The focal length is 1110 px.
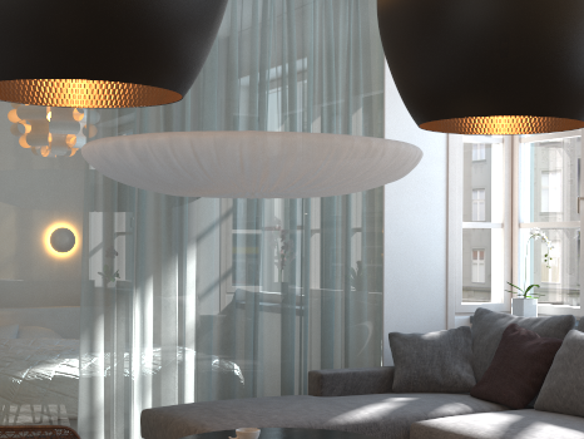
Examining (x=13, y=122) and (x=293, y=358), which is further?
(x=293, y=358)

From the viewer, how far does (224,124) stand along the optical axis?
606cm

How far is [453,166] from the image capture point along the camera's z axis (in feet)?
22.1

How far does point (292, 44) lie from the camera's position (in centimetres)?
626

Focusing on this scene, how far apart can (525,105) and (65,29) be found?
2.30ft

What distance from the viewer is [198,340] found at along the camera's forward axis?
19.6 ft

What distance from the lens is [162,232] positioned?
5882 millimetres

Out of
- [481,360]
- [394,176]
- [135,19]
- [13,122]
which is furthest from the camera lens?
[481,360]

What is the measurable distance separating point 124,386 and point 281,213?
1.29 m

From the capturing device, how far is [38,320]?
5.57 meters

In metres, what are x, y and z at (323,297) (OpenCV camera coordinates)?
(0.18, 0.45, 6.32)

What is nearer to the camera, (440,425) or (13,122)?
(440,425)

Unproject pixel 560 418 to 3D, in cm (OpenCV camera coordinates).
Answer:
(123, 91, 502)

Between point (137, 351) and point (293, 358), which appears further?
point (293, 358)

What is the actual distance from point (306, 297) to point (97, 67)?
4.98 metres

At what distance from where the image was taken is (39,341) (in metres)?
5.58

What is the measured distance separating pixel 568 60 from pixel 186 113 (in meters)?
4.45

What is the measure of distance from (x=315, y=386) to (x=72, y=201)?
5.27ft

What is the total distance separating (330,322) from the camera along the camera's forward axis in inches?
249

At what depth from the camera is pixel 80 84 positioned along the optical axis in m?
1.63

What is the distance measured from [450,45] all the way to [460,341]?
15.1 feet

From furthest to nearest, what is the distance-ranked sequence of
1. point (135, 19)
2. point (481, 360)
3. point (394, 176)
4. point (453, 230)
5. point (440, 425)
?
point (453, 230), point (481, 360), point (440, 425), point (394, 176), point (135, 19)

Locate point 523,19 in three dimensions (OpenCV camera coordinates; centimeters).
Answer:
(33, -29, 160)
